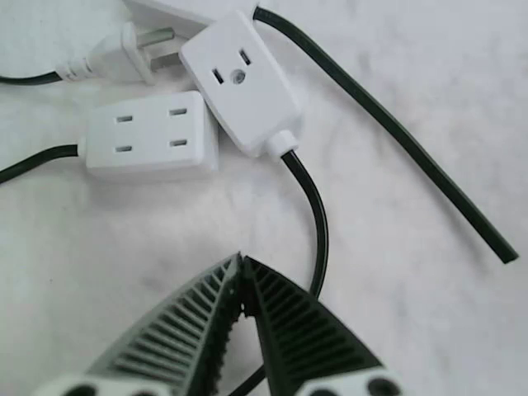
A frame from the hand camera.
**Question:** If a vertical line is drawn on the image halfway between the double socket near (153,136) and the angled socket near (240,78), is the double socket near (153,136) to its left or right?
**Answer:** Left

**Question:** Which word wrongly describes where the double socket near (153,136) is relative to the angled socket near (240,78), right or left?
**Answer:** Right

